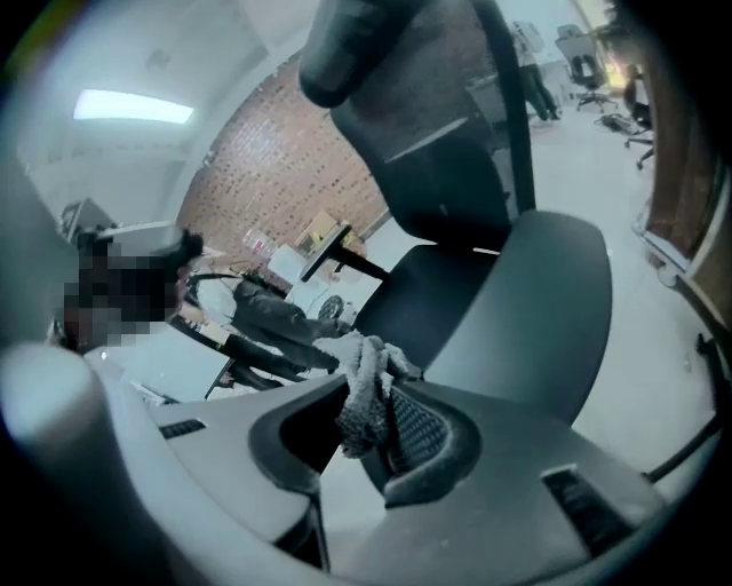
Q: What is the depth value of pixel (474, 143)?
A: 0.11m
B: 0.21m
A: B
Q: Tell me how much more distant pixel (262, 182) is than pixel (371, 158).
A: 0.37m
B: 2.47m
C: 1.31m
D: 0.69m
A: C
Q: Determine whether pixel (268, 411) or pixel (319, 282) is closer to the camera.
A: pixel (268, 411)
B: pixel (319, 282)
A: A
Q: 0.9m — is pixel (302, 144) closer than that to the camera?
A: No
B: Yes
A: A
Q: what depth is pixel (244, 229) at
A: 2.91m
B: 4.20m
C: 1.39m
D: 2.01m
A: D
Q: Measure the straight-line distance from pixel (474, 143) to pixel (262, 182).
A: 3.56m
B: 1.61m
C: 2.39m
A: C
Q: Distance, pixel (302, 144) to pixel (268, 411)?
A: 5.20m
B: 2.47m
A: B
